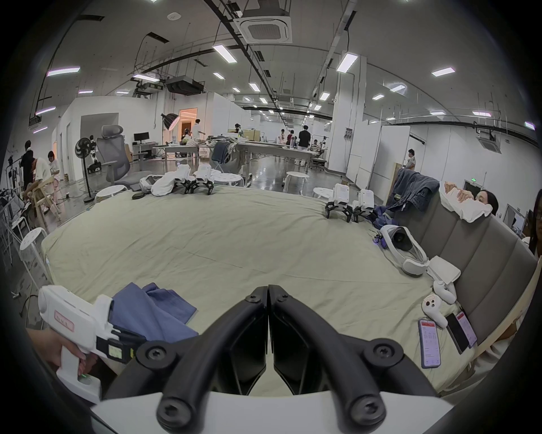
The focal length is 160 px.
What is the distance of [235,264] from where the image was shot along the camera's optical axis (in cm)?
44.9

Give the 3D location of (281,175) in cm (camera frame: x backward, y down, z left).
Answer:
(-445.4, -119.6, -30.1)

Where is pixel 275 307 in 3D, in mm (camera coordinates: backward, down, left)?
(-78, 49, -2)

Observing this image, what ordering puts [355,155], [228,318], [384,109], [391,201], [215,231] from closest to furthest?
[228,318]
[215,231]
[391,201]
[355,155]
[384,109]

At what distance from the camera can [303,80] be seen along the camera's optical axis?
18.199ft

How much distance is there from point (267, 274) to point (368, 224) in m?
0.69

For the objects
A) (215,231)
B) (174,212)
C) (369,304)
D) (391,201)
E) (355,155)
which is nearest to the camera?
(369,304)

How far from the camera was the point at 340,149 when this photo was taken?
5.24 metres

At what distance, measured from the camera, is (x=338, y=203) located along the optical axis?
32.35 inches

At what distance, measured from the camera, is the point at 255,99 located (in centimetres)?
624.9

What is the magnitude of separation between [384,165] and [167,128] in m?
7.75

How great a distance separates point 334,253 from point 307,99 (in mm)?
8037

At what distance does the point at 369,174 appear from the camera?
3.18 meters

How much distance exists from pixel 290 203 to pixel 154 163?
6.29m

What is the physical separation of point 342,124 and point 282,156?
14.294ft

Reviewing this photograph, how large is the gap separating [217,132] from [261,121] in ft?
6.85

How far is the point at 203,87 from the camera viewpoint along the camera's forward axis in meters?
5.38

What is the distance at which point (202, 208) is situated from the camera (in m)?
0.77

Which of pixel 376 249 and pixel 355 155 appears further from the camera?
pixel 355 155

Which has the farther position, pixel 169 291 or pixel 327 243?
pixel 327 243

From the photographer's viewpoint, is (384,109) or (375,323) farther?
(384,109)

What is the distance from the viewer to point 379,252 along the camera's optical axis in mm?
569

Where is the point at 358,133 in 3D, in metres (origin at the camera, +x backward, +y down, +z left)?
(-4.115, -2.623, -2.752)
